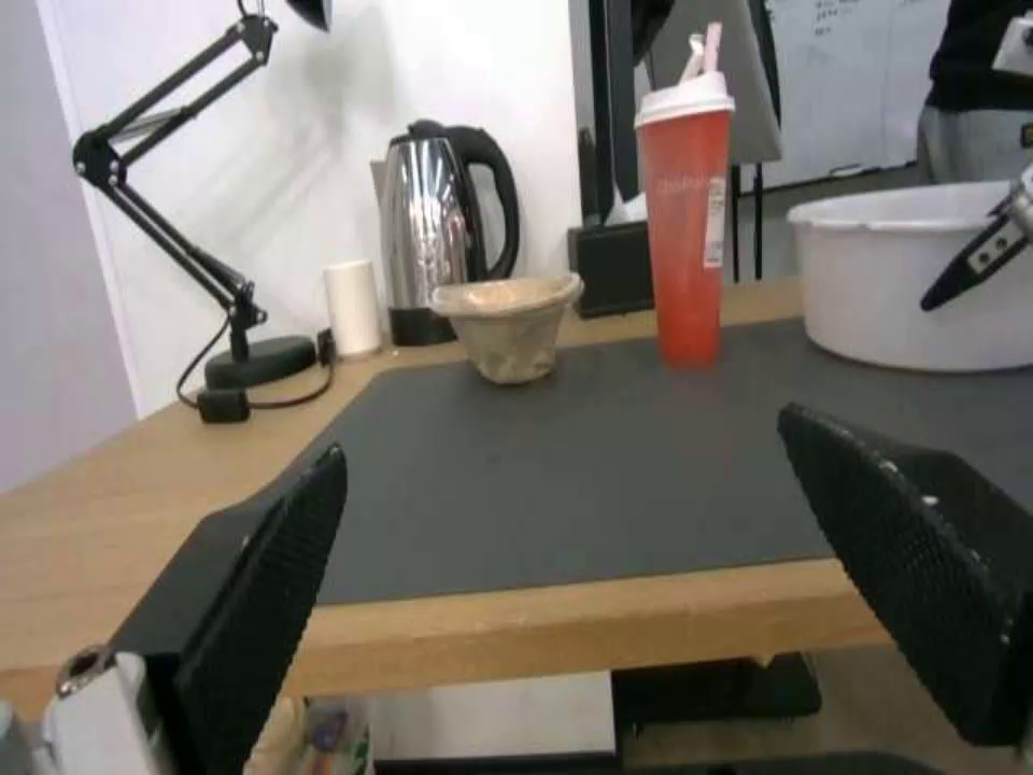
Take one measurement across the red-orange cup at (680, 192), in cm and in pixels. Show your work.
Real size ≈ 7.1 cm
Endpoints: (644, 190), (725, 195)
Apparent size = √((725 - 644)² + (195 - 190)²) = 81 px
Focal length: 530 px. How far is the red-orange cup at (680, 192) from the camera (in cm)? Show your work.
Depth = focal length · real size / apparent size = 530 · 7.1 / 81 = 46.5 cm
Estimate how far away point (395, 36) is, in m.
0.814
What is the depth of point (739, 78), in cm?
165.6
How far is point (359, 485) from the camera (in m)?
0.361
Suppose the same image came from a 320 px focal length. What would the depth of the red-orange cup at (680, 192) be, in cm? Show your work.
Depth = focal length · real size / apparent size = 320 · 7.1 / 81 = 28.0 cm
